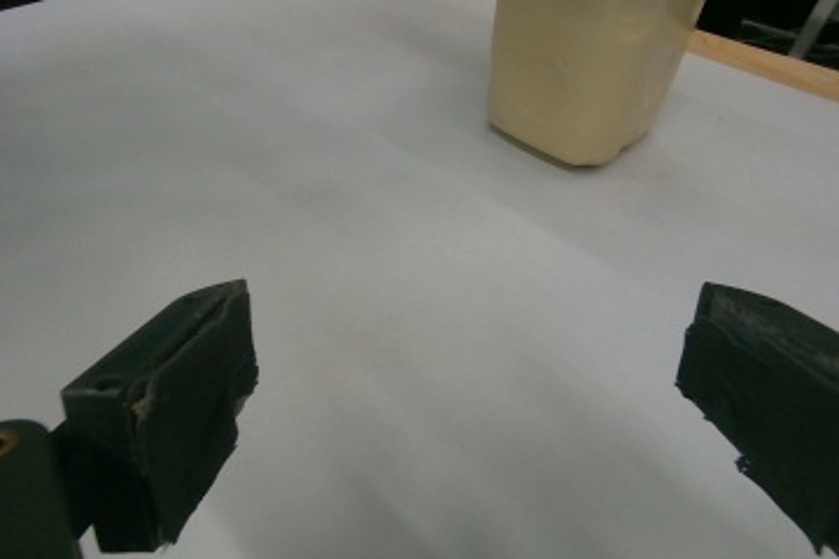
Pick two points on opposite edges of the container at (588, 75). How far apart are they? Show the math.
Actual span ≈ 9.3 cm
Opposite edges: (490, 83), (670, 83)
Span in pixels = 670 - 490 = 180 px
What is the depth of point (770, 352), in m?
0.071
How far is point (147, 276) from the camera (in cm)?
22.7
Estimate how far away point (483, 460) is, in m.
0.172
